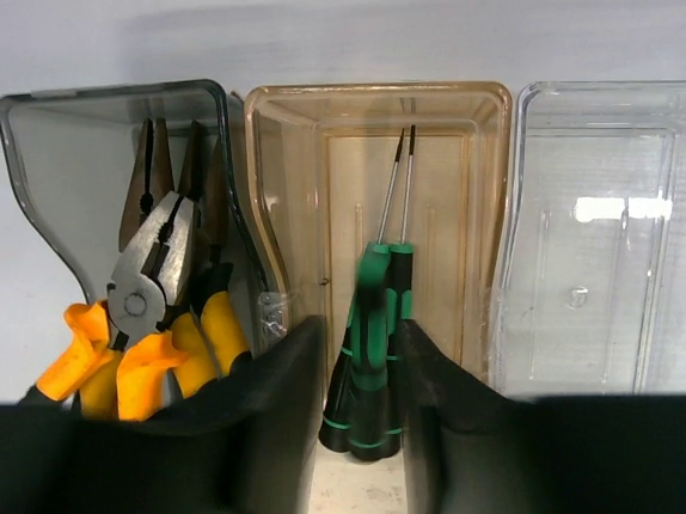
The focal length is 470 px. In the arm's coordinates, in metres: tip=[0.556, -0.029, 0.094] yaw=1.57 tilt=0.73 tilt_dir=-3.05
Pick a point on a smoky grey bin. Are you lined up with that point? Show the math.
Smoky grey bin: at (72, 135)
Where the gripper would land if lowered straight down: (372, 301)
Offset right in the picture ≈ -0.113 m
Offset up in the picture ≈ 0.064 m
Picture right, in the arm's axes = (cos(yaw), sin(yaw)) = (cos(1.57), sin(1.57)) = (0.001, 1.000)
Picture up, in the arm's axes = (-sin(yaw), cos(yaw)) = (-1.000, 0.001)
Move = offset right · picture right + offset up · picture up = -0.113 · (0.001, 1.000) + 0.064 · (-1.000, 0.001) = (-0.064, -0.113) m
Goal = tip + move = (0.556, -0.029) + (-0.064, -0.113) = (0.492, -0.142) m
Distance to move = √((-0.064)² + (-0.113)²) = 0.130 m
Lined up (within 0.02 m)? 0.130 ≥ 0.02, so no
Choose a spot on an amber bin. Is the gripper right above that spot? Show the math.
Amber bin: at (466, 219)
Where the gripper would land if lowered straight down: (372, 301)
Offset right in the picture ≈ 0.039 m
Offset up in the picture ≈ 0.031 m
Picture right, in the arm's axes = (cos(yaw), sin(yaw)) = (cos(1.57), sin(1.57)) = (0.001, 1.000)
Picture up, in the arm's axes = (-sin(yaw), cos(yaw)) = (-1.000, 0.001)
Move = offset right · picture right + offset up · picture up = 0.039 · (0.001, 1.000) + 0.031 · (-1.000, 0.001) = (-0.031, 0.039) m
Goal = tip + move = (0.556, -0.029) + (-0.031, 0.039) = (0.525, 0.010) m
Distance to move = √((-0.031)² + 0.039²) = 0.050 m
Lined up (within 0.02 m)? 0.050 ≥ 0.02, so no
